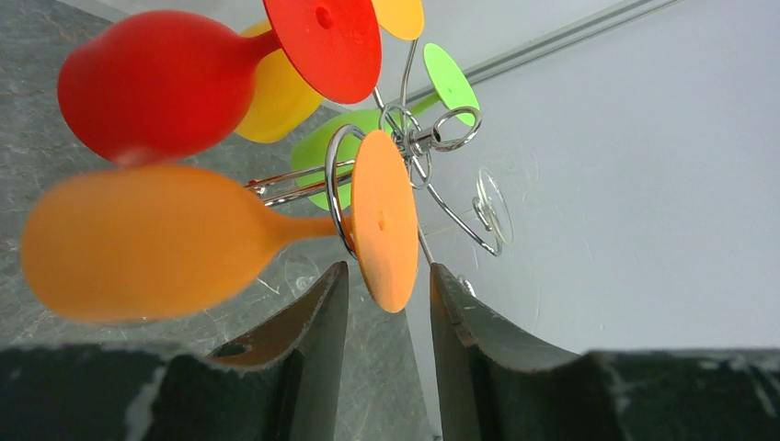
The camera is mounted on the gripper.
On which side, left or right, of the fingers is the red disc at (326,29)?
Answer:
Left
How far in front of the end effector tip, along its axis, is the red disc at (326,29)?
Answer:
9.1 centimeters
